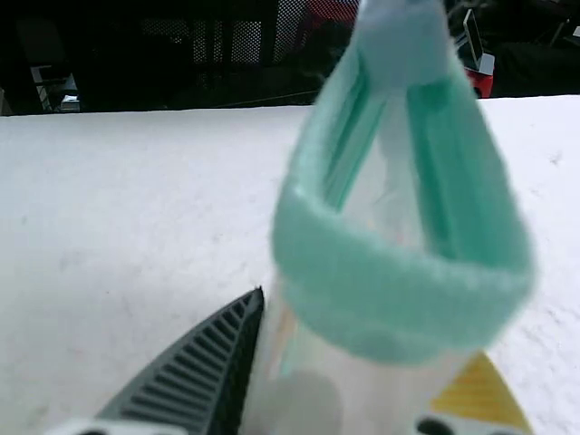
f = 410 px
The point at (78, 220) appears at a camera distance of 13.4in.
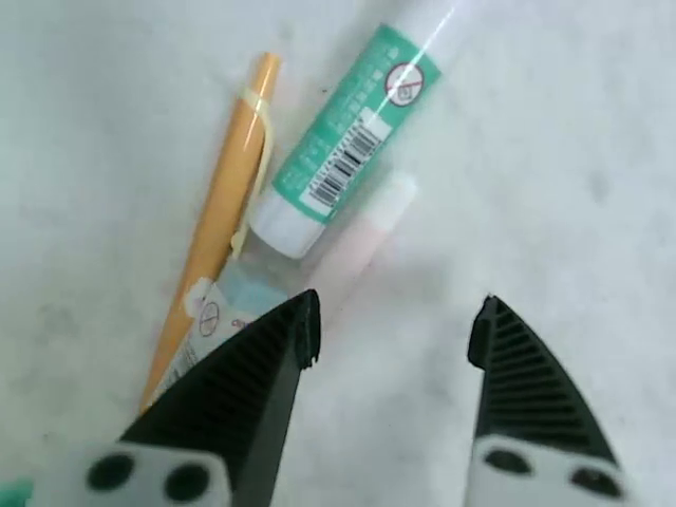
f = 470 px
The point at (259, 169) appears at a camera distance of 5.9in.
